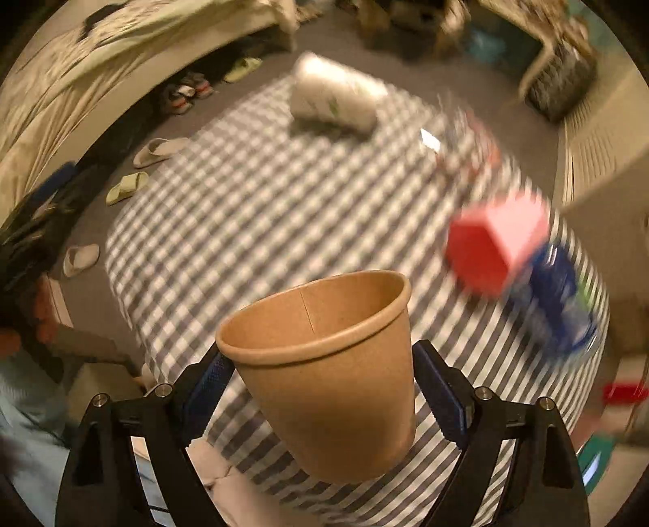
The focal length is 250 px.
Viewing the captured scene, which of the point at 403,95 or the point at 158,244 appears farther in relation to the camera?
the point at 403,95

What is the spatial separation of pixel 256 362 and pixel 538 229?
21.6 centimetres

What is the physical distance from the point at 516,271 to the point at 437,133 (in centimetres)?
18.0

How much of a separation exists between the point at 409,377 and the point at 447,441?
0.444 feet

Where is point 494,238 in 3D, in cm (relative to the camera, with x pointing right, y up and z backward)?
(11.1, 2.2, -13.7)

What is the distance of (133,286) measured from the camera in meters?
0.185

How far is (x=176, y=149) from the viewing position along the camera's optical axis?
803 mm

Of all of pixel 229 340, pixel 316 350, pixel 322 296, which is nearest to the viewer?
pixel 316 350

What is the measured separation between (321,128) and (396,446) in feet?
0.886

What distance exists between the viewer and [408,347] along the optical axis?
8.7cm

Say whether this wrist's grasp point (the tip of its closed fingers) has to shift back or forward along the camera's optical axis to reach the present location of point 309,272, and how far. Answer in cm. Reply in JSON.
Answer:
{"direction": "forward", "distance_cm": 6.1}

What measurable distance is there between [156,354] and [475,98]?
1.715 metres

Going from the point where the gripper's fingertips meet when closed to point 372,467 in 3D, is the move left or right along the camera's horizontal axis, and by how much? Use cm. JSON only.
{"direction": "right", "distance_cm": 2.0}

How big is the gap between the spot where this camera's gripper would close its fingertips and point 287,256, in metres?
0.086

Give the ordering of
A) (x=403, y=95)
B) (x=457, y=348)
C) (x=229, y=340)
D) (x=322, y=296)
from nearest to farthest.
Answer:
(x=229, y=340) < (x=322, y=296) < (x=457, y=348) < (x=403, y=95)

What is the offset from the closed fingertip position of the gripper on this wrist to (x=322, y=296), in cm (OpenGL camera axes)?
(-0.2, 2.4, -0.6)

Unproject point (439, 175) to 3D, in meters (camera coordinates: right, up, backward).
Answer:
(0.114, 0.096, -0.217)

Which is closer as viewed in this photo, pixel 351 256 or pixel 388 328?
pixel 388 328

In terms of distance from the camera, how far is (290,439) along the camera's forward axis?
0.083m

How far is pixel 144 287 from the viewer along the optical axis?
0.185 meters

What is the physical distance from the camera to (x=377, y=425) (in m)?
0.079

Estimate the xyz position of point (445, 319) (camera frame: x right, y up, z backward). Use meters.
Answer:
(0.096, -0.038, -0.181)

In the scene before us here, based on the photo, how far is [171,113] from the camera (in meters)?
0.902

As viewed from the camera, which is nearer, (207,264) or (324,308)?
(324,308)

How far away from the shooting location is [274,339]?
0.125 meters

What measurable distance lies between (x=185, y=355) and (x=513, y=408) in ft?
0.691

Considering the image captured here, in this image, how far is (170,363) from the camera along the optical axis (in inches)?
6.65
